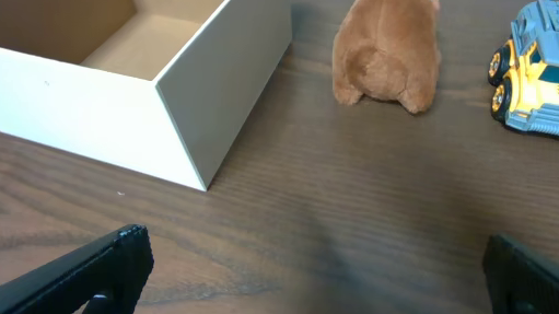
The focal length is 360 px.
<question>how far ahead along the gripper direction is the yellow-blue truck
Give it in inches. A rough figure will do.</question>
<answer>7 inches</answer>
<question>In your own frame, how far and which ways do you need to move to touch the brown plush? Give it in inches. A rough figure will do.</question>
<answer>2 inches right, then 1 inch up, then 7 inches forward</answer>
